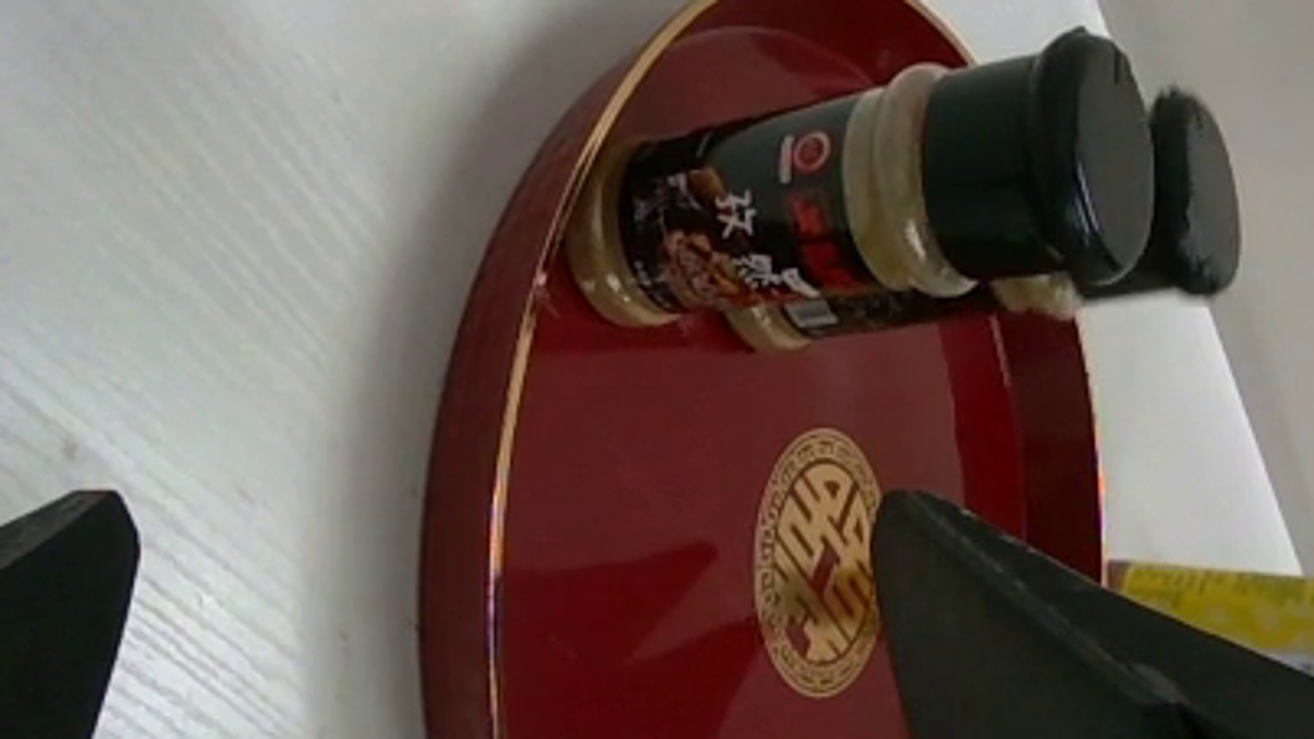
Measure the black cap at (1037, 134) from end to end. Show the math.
True size ~ 3.5 cm
Edges: (1037, 53), (1037, 273)
Apparent size = 273 - 53 = 220 px
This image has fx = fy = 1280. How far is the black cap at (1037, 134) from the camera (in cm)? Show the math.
Distance = focal length * true size / apparent size = 1280 * 3.5 / 220 = 20.4 cm
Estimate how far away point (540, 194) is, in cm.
24.2
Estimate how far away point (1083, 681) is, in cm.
8.8
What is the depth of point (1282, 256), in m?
0.640
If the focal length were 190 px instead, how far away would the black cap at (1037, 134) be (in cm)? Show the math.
Distance = focal length * true size / apparent size = 190 * 3.5 / 220 = 3.0 cm
